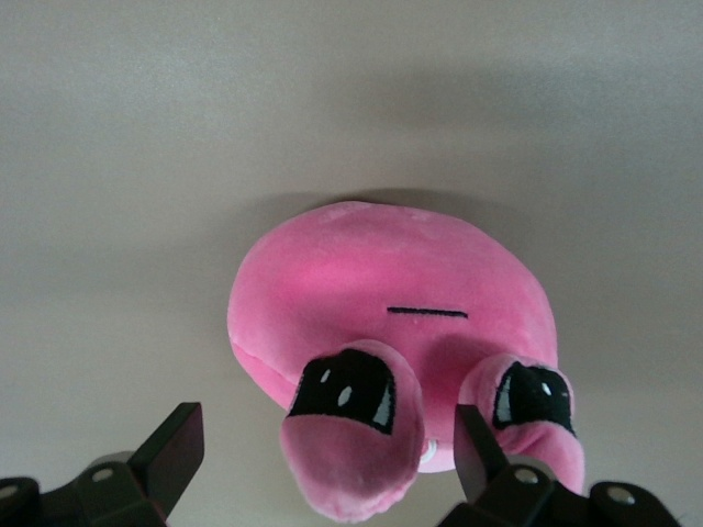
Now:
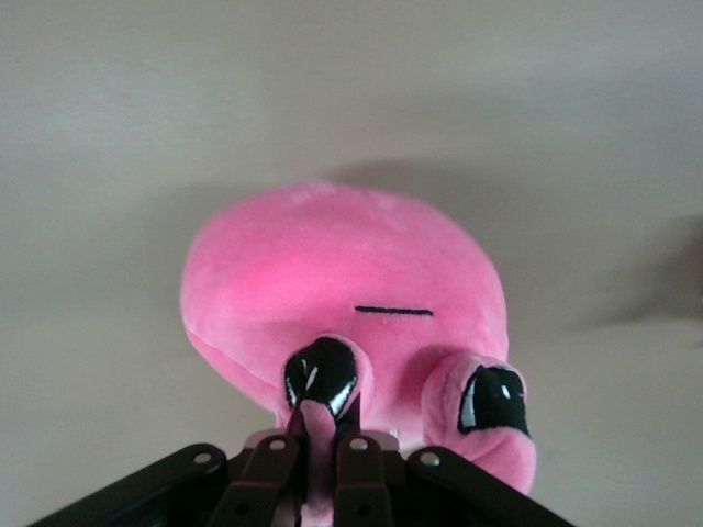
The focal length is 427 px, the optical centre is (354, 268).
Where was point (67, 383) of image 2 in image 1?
[127, 392]
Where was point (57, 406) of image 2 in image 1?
[113, 417]
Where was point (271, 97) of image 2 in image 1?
[446, 51]
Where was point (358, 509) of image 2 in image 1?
on the gripper
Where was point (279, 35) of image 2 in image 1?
out of view
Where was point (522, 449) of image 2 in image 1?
moved
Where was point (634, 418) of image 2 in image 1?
out of view
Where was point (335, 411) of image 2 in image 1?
moved
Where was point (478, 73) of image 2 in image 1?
out of view
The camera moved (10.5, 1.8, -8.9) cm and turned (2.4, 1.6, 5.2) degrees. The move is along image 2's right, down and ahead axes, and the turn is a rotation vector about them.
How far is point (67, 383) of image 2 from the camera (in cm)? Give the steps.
Same point in image 1: (127, 392)
Lens distortion: small
Without the rotation = (127, 392) rotated by (-2.4, -1.6, -5.2) degrees = (122, 435)
Shift in x = 122 - 67 = 55 px
Pixels from centre = 122 - 354 = -232 px
Depth = (focal length * move right - pixels from centre * move ahead) / shift = (427 * 10.5 - (-232) * (-8.9)) / 55 = (4483.5 - 2064.8) / 55 = 2418.7 / 55 = 44.0 cm
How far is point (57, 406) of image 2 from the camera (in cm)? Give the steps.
Same point in image 1: (113, 417)
Lens distortion: small
Without the rotation = (113, 417) rotated by (-2.4, -1.6, -5.2) degrees = (109, 463)
Shift in y = 463 - 406 = 57 px
Pixels from centre = 463 - 268 = 195 px
Depth = (focal length * move down - pixels from centre * move ahead) / shift = (427 * 1.8 - 195 * (-8.9)) / 57 = (768.6 - (-1735.5)) / 57 = 2504.1 / 57 = 43.9 cm
